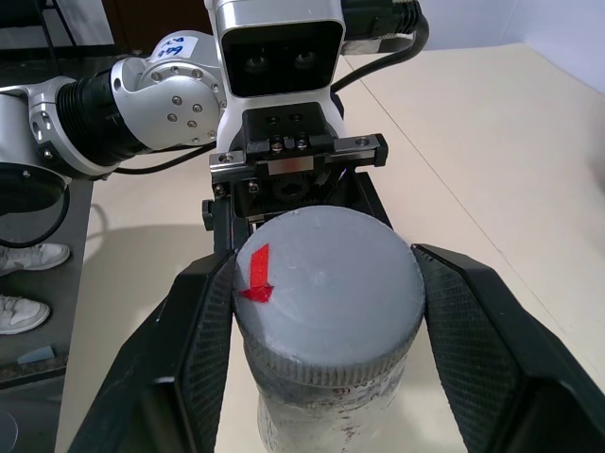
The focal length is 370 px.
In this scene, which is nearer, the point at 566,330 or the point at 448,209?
the point at 566,330

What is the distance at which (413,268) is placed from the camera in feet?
0.31

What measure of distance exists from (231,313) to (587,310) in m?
0.38

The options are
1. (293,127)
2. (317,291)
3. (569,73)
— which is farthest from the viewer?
(569,73)

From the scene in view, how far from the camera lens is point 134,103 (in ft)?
0.70

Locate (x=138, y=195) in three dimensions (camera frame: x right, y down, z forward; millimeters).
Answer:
(-163, -26, 394)

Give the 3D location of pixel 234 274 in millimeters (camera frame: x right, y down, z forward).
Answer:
(-15, 14, 96)

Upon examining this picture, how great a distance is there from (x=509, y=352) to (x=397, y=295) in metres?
0.03

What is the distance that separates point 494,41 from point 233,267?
3.209 ft

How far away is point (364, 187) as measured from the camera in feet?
0.54

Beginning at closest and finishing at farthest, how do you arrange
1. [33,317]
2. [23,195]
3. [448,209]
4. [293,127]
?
[293,127] < [23,195] < [448,209] < [33,317]

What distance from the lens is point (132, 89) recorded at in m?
0.21

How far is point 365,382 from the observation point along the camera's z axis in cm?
8.3

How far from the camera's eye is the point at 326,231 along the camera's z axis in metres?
0.10

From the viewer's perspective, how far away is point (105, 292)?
31.8cm

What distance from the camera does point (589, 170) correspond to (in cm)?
47.8

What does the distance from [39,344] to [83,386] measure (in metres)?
0.95

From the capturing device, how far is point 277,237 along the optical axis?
0.10 m

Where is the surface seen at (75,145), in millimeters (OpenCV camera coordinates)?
(-135, -47, 231)

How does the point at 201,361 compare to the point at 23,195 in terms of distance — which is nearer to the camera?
the point at 201,361

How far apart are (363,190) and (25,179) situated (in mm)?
213

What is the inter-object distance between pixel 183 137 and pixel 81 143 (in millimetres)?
63

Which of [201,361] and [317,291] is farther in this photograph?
[317,291]
